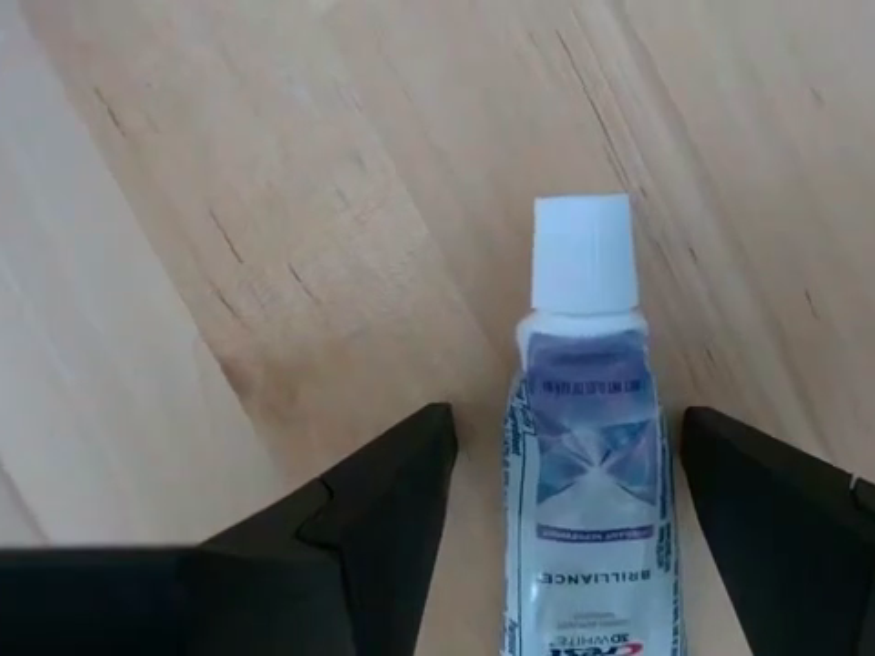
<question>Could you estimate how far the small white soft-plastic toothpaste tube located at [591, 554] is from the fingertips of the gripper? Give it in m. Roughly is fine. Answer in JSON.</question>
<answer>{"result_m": 0.03}</answer>
